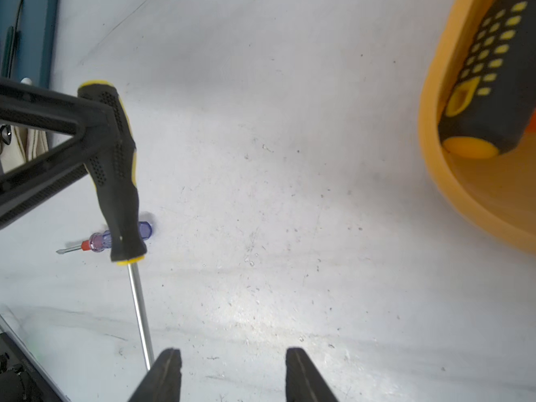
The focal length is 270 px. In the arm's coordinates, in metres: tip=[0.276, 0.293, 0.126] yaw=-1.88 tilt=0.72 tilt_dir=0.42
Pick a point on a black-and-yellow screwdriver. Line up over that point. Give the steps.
Black-and-yellow screwdriver: pixel (119, 175)
Spot straight below the gripper: (315, 294)
Error right in the image ≈ -0.055 m
Error up in the image ≈ 0.065 m
Image right, in the arm's axes = (cos(yaw), sin(yaw)) = (cos(-1.88), sin(-1.88)) = (-0.304, -0.953)
Image up, in the arm's axes = (-sin(yaw), cos(yaw)) = (0.953, -0.304)
Move = error right × image right + error up × image up = -0.055 × (-0.304, -0.953) + 0.065 × (0.953, -0.304) = (0.079, 0.033) m
Target = tip + move = (0.276, 0.293) + (0.079, 0.033) = (0.355, 0.326) m
Distance to move = √(0.079² + 0.033²) = 0.086 m
Lined up before moving (within 0.02 m)? 0.086 ≥ 0.02, so no
